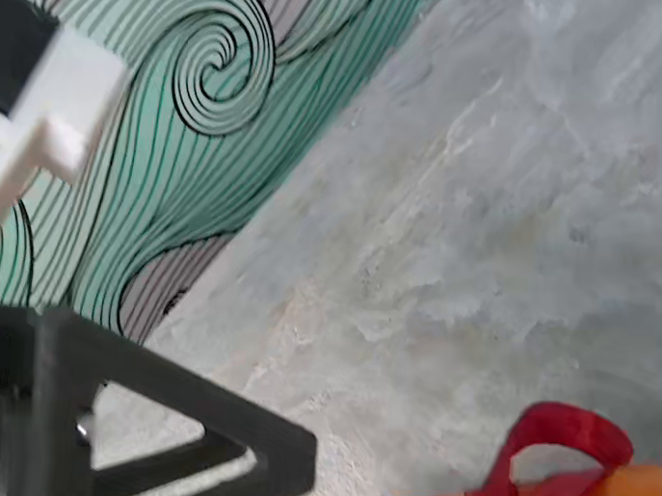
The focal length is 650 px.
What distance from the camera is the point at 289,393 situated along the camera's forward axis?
46.3 centimetres

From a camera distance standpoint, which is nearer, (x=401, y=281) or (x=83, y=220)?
(x=401, y=281)

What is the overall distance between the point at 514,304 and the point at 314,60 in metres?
0.35

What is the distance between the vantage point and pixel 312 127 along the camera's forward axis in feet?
2.37

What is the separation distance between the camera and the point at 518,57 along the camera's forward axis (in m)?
0.60

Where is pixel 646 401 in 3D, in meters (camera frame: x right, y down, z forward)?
(0.148, 0.075, 0.383)

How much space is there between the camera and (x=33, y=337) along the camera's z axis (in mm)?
142

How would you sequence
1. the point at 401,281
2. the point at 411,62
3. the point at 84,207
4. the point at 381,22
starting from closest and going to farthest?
the point at 401,281, the point at 84,207, the point at 411,62, the point at 381,22

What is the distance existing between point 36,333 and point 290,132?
0.59m

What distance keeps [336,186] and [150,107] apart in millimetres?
177

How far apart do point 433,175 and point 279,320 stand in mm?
149

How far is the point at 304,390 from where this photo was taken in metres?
0.46

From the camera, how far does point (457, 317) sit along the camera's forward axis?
45.6cm

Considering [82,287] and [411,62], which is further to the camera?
[411,62]

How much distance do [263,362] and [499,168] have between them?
20.4cm

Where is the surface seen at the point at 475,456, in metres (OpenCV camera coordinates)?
(0.075, 0.109, 0.389)

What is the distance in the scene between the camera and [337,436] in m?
0.43

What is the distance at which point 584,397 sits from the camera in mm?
394

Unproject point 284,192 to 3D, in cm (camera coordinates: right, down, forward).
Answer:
(-4.6, -4.5, 61.7)

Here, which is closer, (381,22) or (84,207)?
(84,207)

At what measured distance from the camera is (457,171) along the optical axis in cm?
54.0

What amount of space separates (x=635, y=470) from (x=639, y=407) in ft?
0.36

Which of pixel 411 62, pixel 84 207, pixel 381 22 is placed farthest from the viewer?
pixel 381 22
